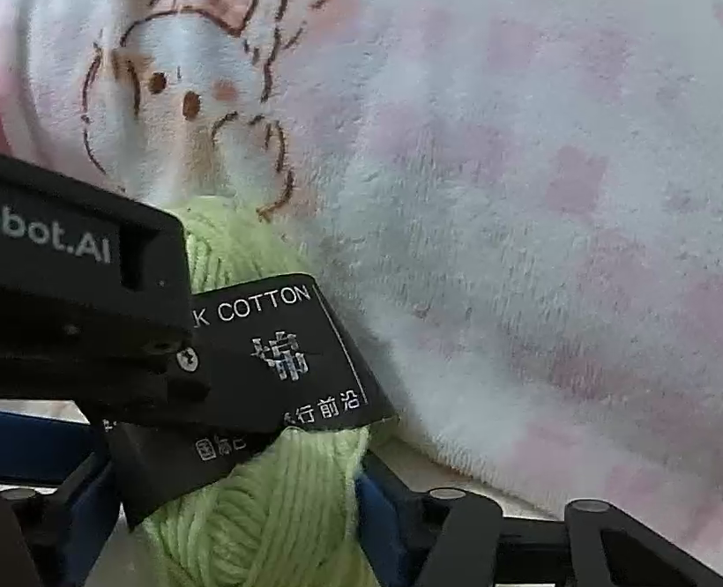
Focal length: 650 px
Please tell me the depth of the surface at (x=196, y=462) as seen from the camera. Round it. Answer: 13 centimetres.
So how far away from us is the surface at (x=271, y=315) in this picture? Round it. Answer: 15 centimetres.
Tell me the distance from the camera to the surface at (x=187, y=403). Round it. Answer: 12 centimetres.
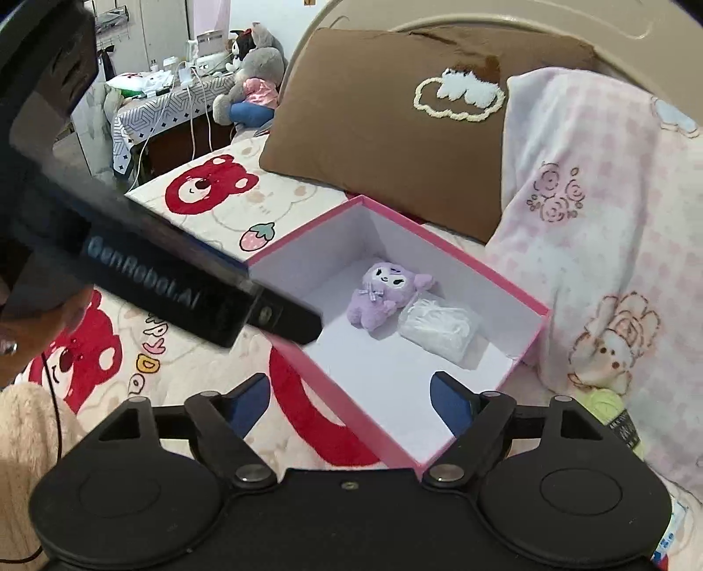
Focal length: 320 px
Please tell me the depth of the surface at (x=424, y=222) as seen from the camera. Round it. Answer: 54 centimetres.
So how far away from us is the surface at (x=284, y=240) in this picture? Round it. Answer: 38 centimetres.
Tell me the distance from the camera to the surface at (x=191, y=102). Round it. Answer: 100 centimetres.
